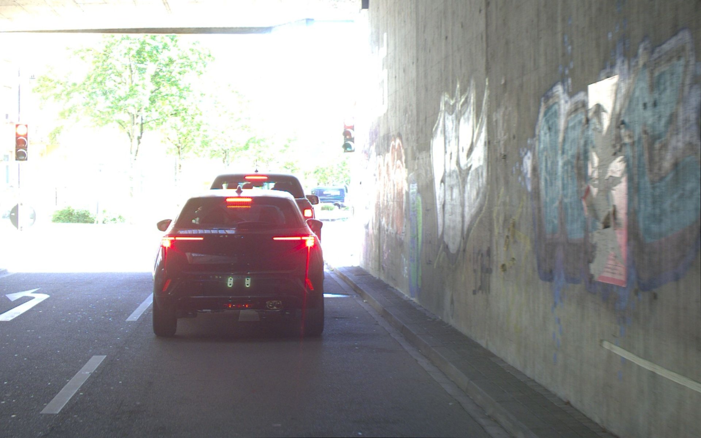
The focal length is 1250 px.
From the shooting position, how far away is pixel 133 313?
15407mm

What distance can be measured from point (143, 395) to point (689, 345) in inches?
183

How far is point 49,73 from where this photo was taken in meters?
69.2

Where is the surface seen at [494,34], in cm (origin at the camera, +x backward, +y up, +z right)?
(-1124, 161, 131)

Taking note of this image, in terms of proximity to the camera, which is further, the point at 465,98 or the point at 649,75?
the point at 465,98

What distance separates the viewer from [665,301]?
6491 millimetres

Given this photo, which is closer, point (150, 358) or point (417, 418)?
point (417, 418)

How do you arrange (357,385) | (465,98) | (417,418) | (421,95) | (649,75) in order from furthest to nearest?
(421,95) > (465,98) > (357,385) > (417,418) > (649,75)

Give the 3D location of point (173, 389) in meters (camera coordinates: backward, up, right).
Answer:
(-9.73, -1.35, -1.36)

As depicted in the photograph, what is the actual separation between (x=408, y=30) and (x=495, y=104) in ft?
21.4

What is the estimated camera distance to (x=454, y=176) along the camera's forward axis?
13648mm

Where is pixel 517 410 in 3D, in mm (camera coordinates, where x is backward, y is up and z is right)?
(-8417, -1311, 1140)

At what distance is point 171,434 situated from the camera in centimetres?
798

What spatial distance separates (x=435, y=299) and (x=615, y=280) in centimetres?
763

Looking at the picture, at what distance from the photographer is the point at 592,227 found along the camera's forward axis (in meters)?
7.95

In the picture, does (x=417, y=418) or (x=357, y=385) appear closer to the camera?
(x=417, y=418)

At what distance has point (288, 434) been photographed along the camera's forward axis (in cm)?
802

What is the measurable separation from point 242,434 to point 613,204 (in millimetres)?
2724

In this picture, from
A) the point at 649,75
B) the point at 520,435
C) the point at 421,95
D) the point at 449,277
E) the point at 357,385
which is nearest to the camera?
the point at 649,75

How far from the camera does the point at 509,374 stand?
32.4 ft

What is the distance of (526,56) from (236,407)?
3570mm

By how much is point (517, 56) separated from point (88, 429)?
181 inches

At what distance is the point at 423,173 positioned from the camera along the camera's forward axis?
16.1 m
